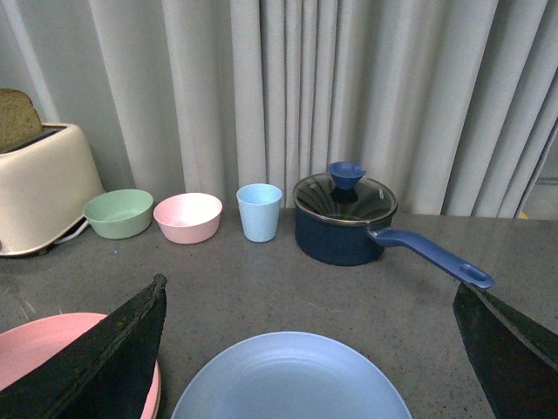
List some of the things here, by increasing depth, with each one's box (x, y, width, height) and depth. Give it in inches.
- light blue plate: [172, 332, 240, 87], 14.8 in
- pink plate: [0, 313, 160, 106], 15.1 in
- dark blue saucepan: [293, 161, 200, 128], 20.5 in
- bread slice: [0, 89, 42, 64], 21.7 in
- cream toaster: [0, 124, 104, 133], 22.0 in
- gray curtain: [0, 0, 558, 217], 22.9 in
- light blue cup: [236, 183, 46, 60], 25.0 in
- pink bowl: [153, 193, 69, 51], 25.9 in
- green bowl: [84, 189, 69, 50], 26.3 in

